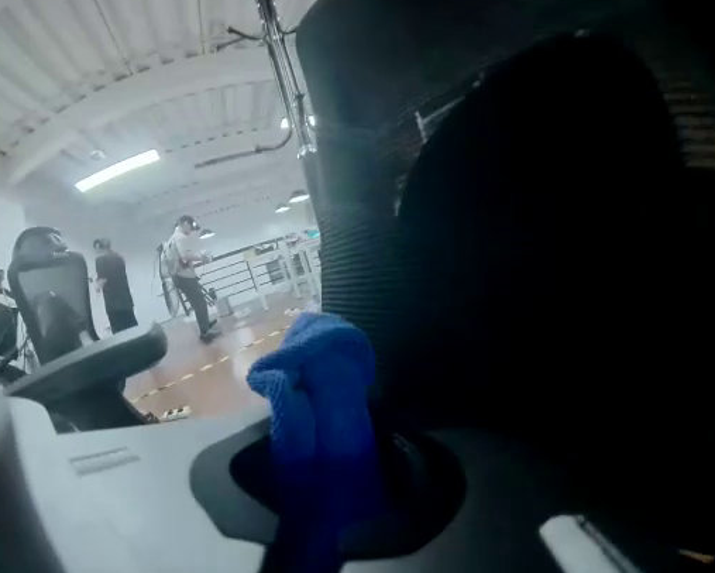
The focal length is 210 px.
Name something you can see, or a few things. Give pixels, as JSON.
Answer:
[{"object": "blue cloth", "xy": [319, 408]}]

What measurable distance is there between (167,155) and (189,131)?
0.73m

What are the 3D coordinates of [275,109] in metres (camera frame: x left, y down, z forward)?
(1.230, -2.857, 2.687)

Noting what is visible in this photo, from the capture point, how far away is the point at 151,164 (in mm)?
2427

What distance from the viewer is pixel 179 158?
273.3 centimetres

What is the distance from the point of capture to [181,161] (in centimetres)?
281.3

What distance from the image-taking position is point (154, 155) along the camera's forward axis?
166.6 cm

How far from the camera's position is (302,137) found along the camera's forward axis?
1.479 feet

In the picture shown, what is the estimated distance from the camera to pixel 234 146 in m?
3.13

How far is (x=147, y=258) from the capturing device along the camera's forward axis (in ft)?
11.95

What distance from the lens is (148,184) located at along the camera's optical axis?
2870 millimetres

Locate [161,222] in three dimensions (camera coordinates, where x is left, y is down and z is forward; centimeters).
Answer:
(474.2, -163.3, 385.3)
